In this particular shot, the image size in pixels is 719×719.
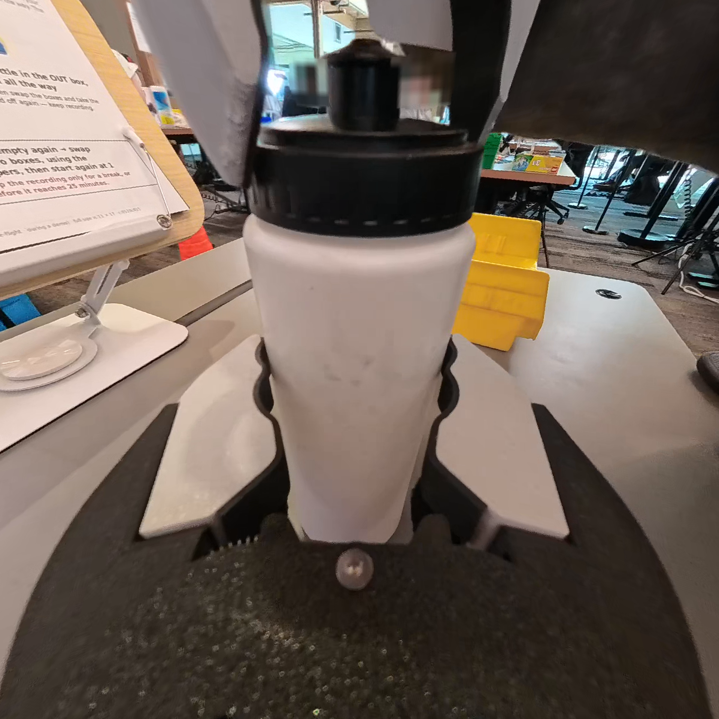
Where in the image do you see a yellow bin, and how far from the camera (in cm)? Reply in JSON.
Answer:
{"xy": [501, 287], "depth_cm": 30.6}

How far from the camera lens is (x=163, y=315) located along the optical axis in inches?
15.50

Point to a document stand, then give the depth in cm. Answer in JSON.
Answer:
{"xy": [184, 196], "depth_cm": 30.9}

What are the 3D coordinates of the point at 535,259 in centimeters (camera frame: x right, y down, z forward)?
(26.2, -14.9, 45.0)

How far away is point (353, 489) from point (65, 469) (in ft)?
0.77

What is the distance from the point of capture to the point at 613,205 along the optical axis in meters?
4.31

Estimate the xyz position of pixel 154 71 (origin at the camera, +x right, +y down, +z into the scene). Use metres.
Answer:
(-2.424, -3.401, 3.560)

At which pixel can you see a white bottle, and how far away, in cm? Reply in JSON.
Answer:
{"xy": [357, 311], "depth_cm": 7.7}

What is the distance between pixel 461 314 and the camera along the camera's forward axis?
0.34 m

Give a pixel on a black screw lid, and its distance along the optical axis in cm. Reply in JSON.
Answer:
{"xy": [361, 187], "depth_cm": 6.3}

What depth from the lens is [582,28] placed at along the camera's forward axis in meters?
0.14

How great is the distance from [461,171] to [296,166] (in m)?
0.04

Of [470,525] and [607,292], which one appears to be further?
[607,292]

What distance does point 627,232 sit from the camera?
2974 mm

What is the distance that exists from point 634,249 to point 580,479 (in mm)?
3866

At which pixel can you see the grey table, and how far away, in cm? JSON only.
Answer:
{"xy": [603, 389], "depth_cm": 30.8}

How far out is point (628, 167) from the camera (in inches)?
139.62

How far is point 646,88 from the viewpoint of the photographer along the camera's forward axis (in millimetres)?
163

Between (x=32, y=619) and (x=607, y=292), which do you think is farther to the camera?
(x=607, y=292)

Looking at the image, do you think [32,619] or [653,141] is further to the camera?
[653,141]

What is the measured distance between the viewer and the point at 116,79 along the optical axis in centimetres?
27.6

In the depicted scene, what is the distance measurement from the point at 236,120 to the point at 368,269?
3.8cm
